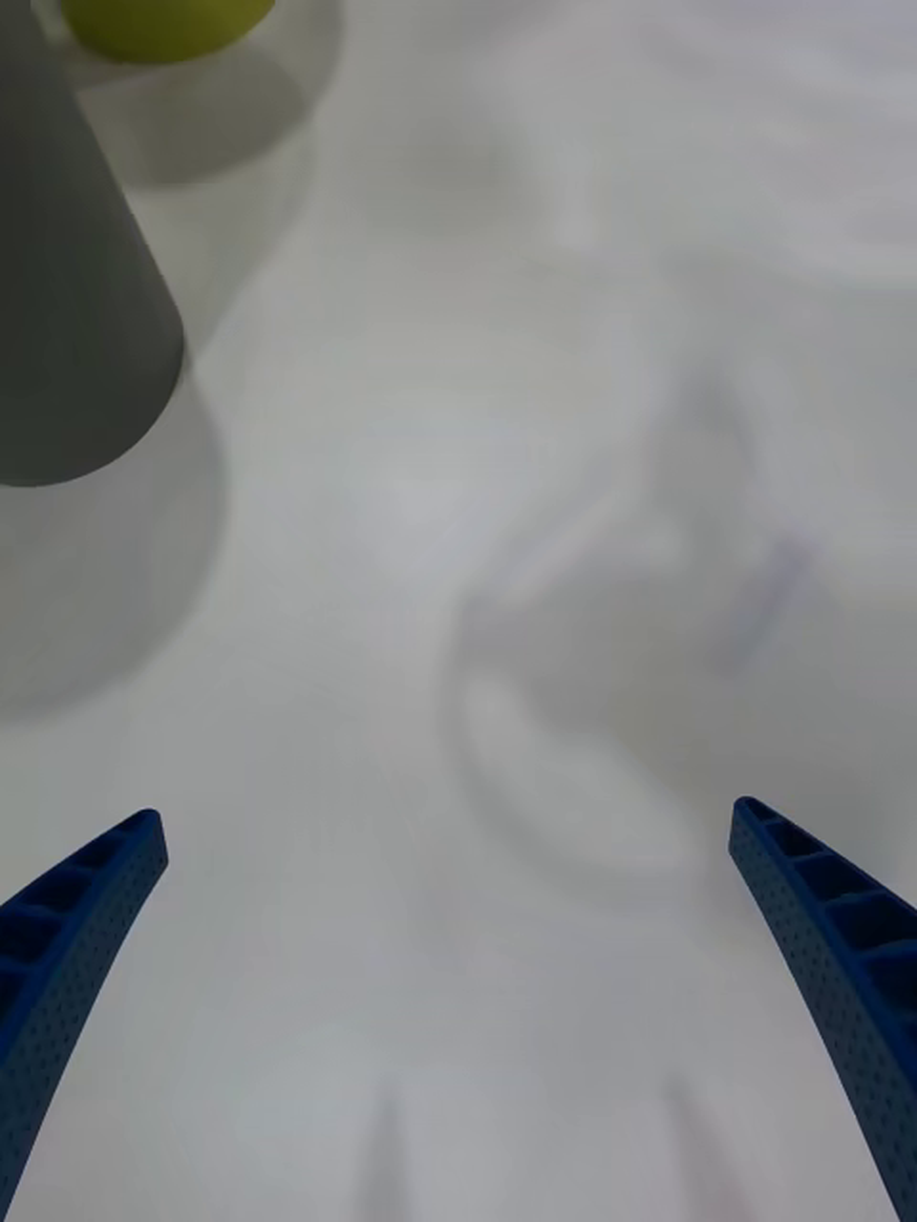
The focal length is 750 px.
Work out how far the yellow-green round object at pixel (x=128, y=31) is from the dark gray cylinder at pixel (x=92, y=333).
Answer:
Straight line: 26.1 centimetres.
